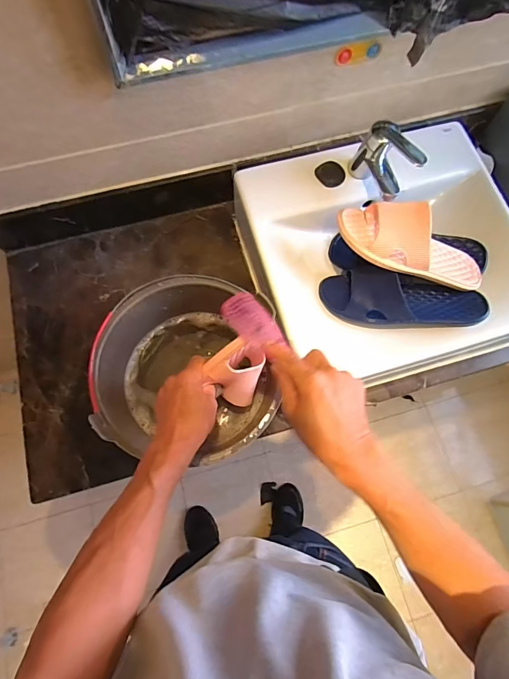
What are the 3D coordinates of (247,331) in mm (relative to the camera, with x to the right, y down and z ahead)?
(-9, -10, 489)

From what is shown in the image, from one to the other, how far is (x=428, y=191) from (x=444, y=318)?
0.245m

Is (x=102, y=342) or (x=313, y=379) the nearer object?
(x=313, y=379)

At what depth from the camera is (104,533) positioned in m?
0.390

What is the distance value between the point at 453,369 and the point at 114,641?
0.675m

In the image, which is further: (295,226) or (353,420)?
(295,226)

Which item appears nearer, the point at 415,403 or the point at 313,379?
the point at 313,379

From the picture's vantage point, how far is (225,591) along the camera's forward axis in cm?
36.9

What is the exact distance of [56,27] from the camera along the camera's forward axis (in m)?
0.469

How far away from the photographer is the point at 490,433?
1.441m

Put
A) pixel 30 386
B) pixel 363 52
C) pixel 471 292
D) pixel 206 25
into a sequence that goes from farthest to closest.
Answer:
pixel 30 386 → pixel 471 292 → pixel 363 52 → pixel 206 25

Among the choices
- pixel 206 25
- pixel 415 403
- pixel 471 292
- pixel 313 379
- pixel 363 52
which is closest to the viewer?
pixel 313 379

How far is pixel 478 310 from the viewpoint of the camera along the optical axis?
641mm

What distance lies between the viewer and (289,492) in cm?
131.7

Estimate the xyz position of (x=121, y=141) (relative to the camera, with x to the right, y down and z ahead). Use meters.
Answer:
(-0.220, -0.327, 0.647)

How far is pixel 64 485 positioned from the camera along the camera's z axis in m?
0.690

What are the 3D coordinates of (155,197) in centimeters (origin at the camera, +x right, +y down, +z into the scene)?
(-19.9, -28.3, 78.3)

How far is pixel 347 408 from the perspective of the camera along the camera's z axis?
1.356ft

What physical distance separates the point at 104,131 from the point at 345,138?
43.8 cm

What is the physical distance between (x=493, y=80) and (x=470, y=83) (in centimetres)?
4.2

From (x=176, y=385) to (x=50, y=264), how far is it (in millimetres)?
515

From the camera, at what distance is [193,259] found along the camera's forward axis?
32.08 inches

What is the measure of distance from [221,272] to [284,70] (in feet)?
1.228
